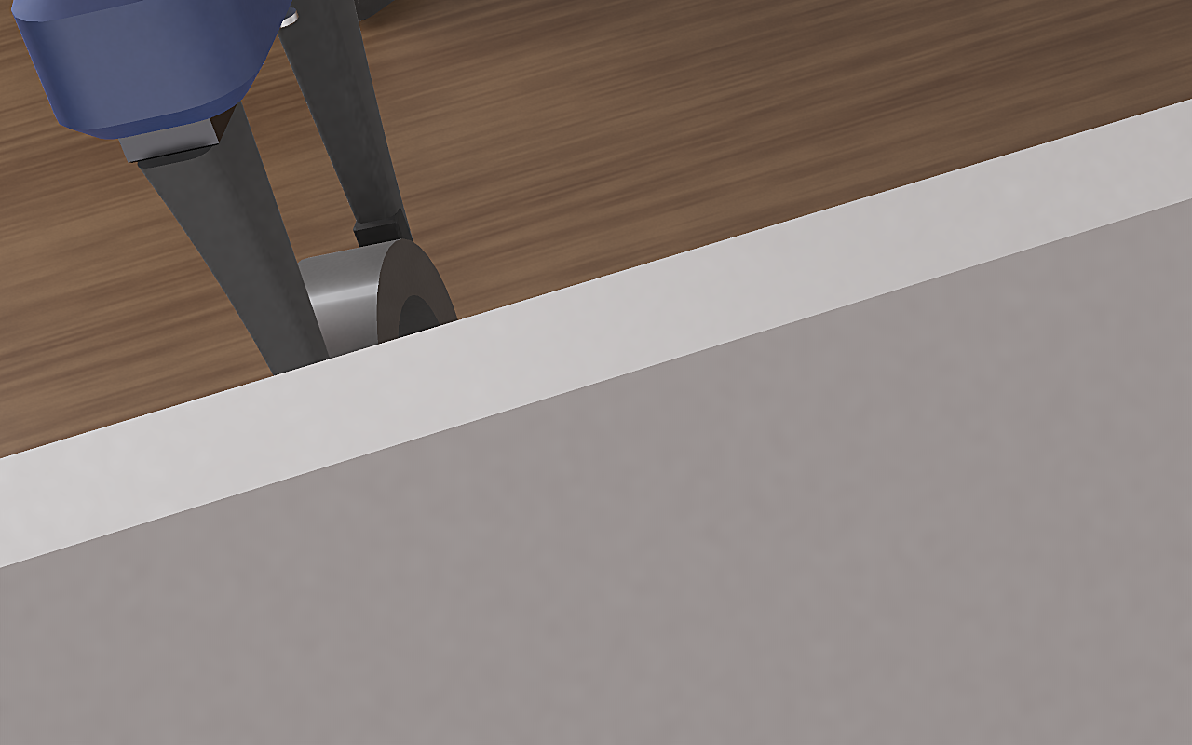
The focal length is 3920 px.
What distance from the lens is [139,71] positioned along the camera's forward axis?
642 millimetres

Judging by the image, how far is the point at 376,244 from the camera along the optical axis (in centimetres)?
73.4

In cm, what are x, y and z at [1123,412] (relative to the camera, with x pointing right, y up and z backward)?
(8.5, -0.6, -62.9)

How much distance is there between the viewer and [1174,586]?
0.67 metres

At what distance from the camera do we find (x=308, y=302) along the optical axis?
693mm

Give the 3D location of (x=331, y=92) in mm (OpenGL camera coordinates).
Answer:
(-50, 53, -738)

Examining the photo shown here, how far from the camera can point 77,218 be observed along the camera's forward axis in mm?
1068

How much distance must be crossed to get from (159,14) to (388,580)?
111 mm

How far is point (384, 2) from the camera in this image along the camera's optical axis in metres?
1.13

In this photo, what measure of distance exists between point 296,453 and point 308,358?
13.1 centimetres

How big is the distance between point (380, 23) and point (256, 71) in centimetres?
47.9

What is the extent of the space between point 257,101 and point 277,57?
0.02 m

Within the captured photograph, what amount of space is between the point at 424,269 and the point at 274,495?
0.621 ft

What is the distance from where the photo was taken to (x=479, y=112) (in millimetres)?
1098

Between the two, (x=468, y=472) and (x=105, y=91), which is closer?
(x=468, y=472)

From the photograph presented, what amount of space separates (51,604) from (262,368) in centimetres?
47.4

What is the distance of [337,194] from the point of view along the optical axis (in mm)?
1075

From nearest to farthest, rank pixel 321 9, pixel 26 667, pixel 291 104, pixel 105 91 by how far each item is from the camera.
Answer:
pixel 26 667 → pixel 105 91 → pixel 321 9 → pixel 291 104

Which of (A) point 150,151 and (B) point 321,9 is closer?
(A) point 150,151

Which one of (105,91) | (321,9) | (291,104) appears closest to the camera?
(105,91)

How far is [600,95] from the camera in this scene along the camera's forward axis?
110.4 centimetres

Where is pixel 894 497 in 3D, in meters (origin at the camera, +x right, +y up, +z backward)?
(0.047, -0.020, -0.619)

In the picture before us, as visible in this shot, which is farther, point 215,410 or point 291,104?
point 291,104
